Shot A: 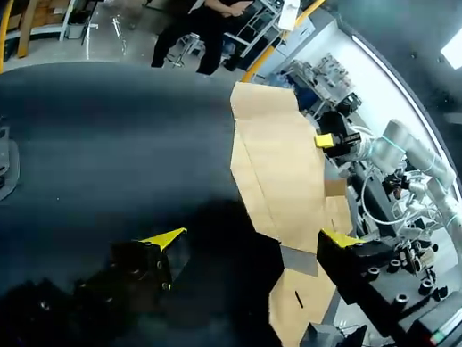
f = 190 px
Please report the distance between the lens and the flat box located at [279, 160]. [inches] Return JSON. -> {"value_in": 10.0}
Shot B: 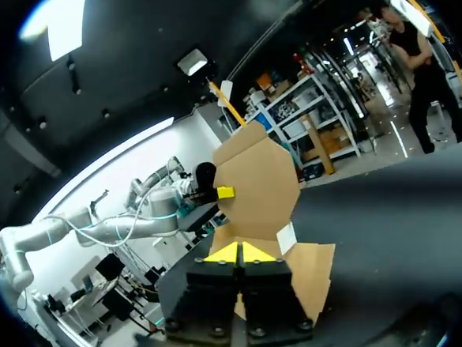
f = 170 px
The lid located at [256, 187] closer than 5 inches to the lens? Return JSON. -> {"value": false}
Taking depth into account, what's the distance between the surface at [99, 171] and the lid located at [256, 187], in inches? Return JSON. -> {"value_in": 137.3}
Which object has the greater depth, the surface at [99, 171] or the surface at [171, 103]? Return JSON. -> {"value": "surface at [171, 103]"}
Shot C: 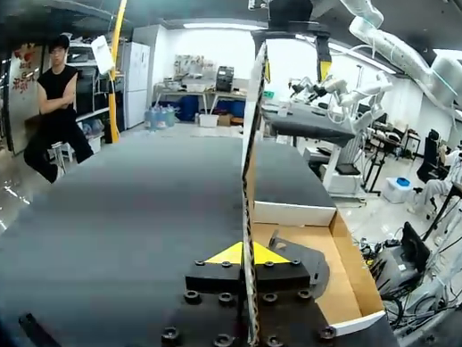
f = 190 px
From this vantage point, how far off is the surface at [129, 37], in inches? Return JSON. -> {"value_in": 136.8}
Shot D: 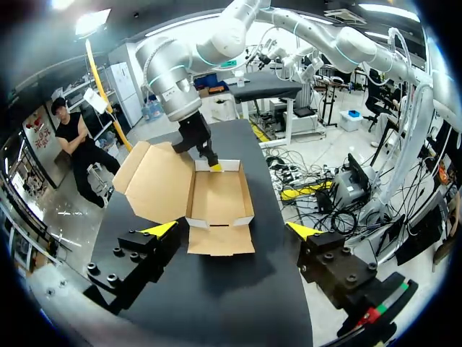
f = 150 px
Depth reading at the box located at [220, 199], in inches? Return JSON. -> {"value_in": 15.6}
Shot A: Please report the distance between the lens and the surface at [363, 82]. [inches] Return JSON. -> {"value_in": 134.6}
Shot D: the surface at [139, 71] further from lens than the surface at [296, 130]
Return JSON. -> {"value": true}
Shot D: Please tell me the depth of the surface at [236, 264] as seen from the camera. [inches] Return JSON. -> {"value_in": 12.0}
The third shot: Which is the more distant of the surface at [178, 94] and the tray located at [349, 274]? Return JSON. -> {"value": "surface at [178, 94]"}
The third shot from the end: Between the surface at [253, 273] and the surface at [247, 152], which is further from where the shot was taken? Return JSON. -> {"value": "surface at [247, 152]"}
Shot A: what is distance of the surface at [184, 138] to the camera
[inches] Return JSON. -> {"value_in": 12.2}
